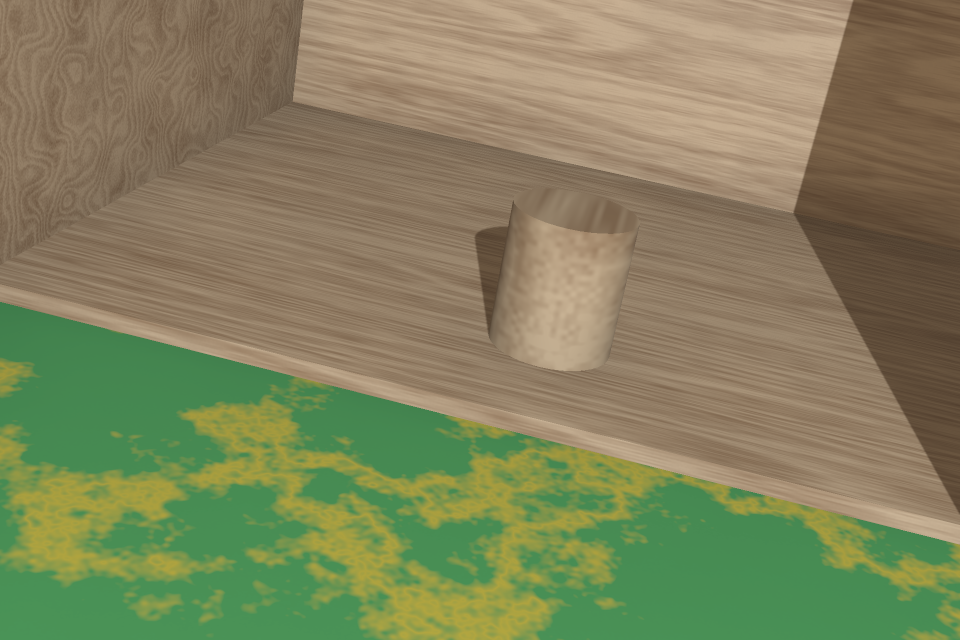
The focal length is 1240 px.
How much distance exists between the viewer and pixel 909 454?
387 mm

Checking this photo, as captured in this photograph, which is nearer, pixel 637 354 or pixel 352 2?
pixel 637 354

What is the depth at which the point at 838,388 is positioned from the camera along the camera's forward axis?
42.5cm

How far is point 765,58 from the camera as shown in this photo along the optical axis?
593 mm

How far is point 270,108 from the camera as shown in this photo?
620mm

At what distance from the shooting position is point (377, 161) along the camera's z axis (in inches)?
22.76

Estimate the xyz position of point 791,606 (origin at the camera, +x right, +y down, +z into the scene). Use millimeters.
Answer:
(77, 71, 310)

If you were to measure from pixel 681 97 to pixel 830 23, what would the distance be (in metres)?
0.08

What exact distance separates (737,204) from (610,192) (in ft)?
0.22

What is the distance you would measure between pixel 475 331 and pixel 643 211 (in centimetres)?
18.5

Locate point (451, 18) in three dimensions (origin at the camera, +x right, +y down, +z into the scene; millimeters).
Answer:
(-14, -150, 618)

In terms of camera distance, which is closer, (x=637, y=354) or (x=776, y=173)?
(x=637, y=354)

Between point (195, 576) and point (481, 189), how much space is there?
31.5cm

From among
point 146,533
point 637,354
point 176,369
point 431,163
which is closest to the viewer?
point 146,533

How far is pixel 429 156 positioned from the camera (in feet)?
1.97

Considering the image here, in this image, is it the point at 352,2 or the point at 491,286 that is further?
the point at 352,2

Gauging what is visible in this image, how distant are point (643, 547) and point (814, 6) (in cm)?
34.8

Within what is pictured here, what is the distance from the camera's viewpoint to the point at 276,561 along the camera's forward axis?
291 millimetres

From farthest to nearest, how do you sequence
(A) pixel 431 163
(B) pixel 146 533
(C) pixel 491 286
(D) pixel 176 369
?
(A) pixel 431 163, (C) pixel 491 286, (D) pixel 176 369, (B) pixel 146 533

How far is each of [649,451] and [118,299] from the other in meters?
0.17

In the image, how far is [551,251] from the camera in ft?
1.26

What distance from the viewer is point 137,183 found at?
48.9 centimetres

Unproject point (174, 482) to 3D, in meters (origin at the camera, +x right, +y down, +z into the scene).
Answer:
(-0.077, 0.041, 0.314)
